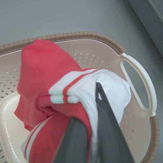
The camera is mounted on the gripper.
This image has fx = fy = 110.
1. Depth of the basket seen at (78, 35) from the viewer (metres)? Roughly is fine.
0.19 m
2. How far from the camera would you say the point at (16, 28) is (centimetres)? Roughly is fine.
35 cm
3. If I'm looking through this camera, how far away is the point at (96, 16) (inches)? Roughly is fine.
16 in
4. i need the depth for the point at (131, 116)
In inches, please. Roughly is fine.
8 in
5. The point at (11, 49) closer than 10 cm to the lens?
nope
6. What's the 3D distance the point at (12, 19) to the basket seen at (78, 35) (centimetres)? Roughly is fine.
29 cm
